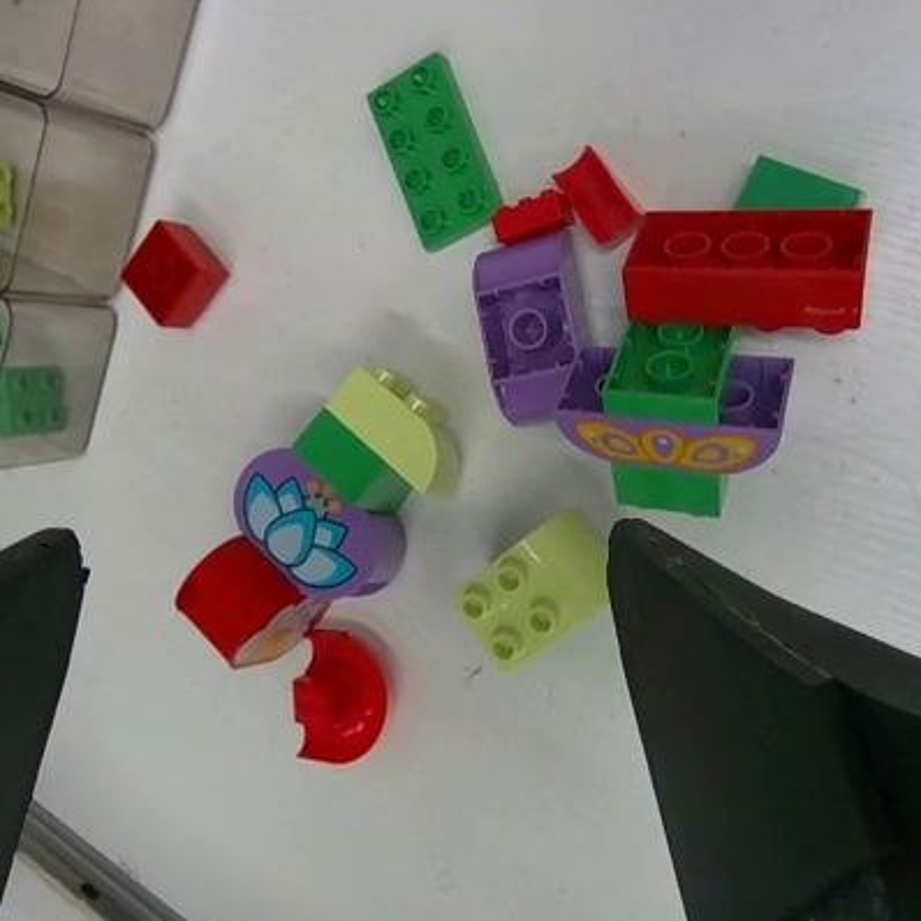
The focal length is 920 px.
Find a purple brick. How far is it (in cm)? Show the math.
Location: (526, 285)
Endpoints: (518, 244), (550, 415)
Apparent size = √((550 - 518)² + (415 - 244)²) = 174 px
Physical size ≈ 5.7 cm
Depth = focal length × physical size / apparent size = 920 × 5.7 / 174 = 30.1 cm
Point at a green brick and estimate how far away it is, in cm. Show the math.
Location: (445, 177)
Endpoints: (404, 73), (467, 235)
Apparent size = √((467 - 404)² + (235 - 73)²) = 174 px
Physical size ≈ 6.2 cm
Depth = focal length × physical size / apparent size = 920 × 6.2 / 174 = 32.8 cm
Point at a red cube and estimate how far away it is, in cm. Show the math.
Location: (172, 269)
Endpoints: (142, 243), (204, 305)
Apparent size = √((204 - 142)² + (305 - 243)²) = 88 px
Physical size ≈ 3.6 cm
Depth = focal length × physical size / apparent size = 920 × 3.6 / 88 = 37.6 cm
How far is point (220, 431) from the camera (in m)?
0.391
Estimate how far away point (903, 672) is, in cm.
8.4
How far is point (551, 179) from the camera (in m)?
0.314
